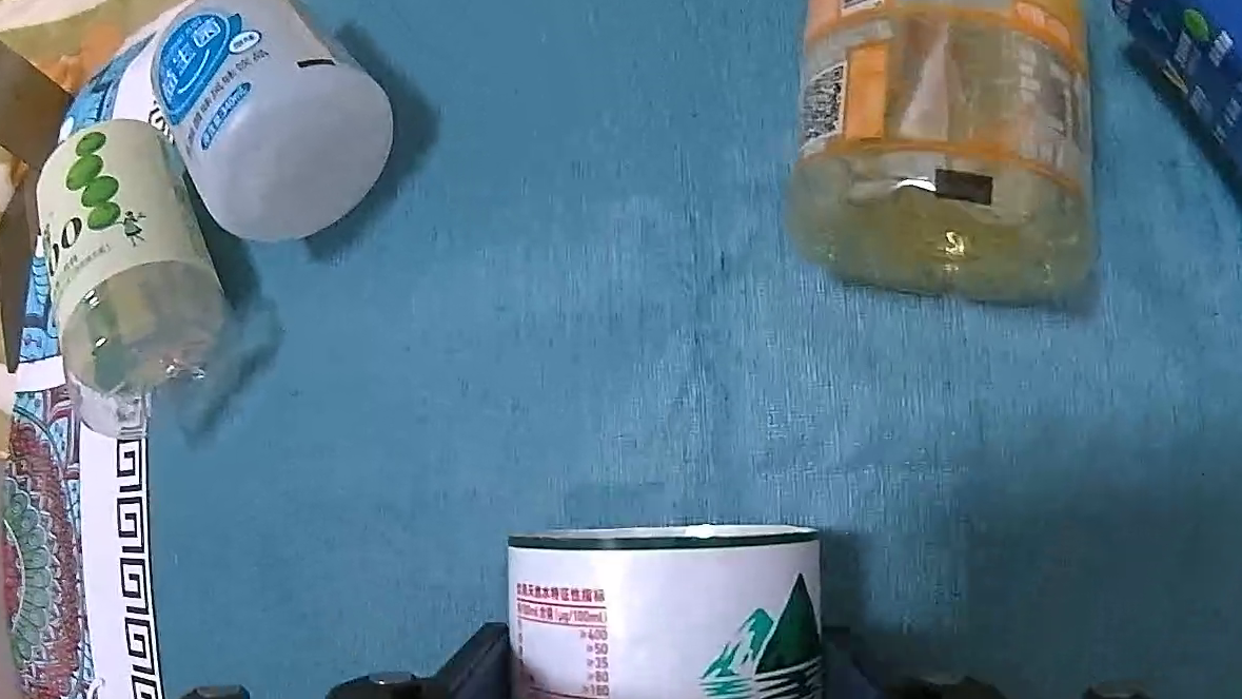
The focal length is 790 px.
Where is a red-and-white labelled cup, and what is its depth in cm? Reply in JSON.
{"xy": [663, 629], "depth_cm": 11.0}
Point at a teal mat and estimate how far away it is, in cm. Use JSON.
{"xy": [605, 333], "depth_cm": 19.1}
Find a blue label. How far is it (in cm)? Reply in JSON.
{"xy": [195, 64], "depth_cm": 17.3}
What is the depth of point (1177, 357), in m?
0.143
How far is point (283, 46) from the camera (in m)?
0.172
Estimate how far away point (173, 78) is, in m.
0.178
